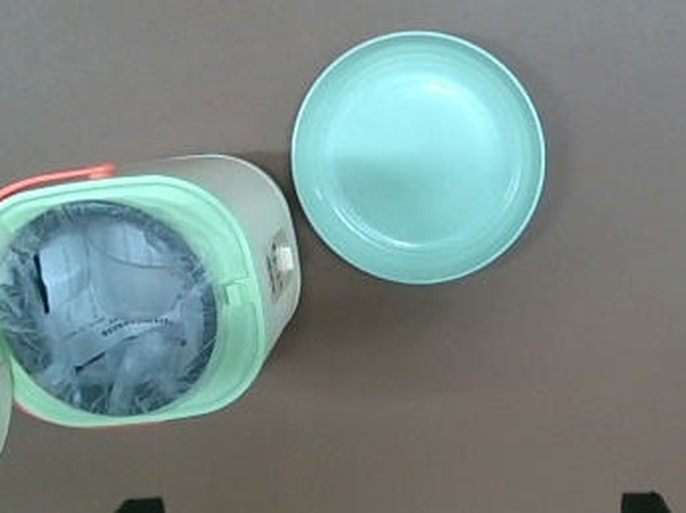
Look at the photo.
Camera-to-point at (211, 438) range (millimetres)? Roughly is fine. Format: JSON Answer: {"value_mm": 717}
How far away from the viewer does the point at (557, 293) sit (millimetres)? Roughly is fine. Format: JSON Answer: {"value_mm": 628}
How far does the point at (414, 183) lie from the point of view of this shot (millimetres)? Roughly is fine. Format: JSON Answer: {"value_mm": 620}
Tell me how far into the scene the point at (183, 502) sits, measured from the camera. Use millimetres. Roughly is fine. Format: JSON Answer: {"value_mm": 738}
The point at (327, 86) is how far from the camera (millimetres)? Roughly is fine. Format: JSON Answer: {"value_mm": 601}
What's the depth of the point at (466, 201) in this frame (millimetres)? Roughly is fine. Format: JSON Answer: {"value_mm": 615}
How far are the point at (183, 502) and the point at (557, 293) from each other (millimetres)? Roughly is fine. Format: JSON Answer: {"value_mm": 393}
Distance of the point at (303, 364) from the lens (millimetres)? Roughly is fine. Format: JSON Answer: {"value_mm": 683}
